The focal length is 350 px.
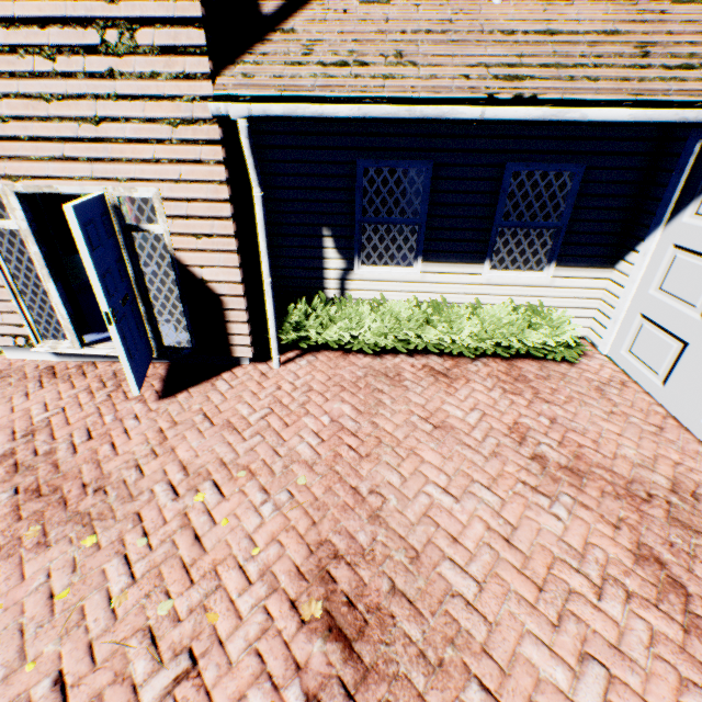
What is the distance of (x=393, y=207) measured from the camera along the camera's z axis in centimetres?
544

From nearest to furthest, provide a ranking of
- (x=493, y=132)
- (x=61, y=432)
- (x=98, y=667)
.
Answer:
(x=98, y=667) → (x=61, y=432) → (x=493, y=132)

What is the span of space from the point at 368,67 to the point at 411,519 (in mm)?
4411

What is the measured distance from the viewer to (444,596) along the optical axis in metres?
2.62

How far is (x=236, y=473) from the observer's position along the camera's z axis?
3.60m

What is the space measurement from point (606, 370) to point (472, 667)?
15.0 feet

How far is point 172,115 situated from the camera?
12.1 ft

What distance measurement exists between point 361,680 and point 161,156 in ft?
16.6

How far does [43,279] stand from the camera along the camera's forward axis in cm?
474

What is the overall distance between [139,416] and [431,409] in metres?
3.65

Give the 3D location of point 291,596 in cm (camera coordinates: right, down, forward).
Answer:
(-45, 183, 262)

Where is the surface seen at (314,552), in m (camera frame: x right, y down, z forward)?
(-0.30, 1.66, 2.90)

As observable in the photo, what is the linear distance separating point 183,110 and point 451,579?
16.6 feet

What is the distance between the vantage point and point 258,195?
160 inches

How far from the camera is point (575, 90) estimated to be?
3352 mm

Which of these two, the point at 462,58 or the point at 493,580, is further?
the point at 462,58

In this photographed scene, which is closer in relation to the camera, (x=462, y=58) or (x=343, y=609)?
(x=343, y=609)

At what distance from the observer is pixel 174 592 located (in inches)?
104

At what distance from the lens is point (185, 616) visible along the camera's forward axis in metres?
2.51

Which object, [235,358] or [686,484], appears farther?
[235,358]

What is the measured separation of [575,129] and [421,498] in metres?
4.90

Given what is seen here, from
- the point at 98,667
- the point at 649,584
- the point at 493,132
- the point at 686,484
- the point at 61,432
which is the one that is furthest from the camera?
the point at 493,132

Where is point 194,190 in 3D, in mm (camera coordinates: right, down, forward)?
(-1809, -1860, 4062)
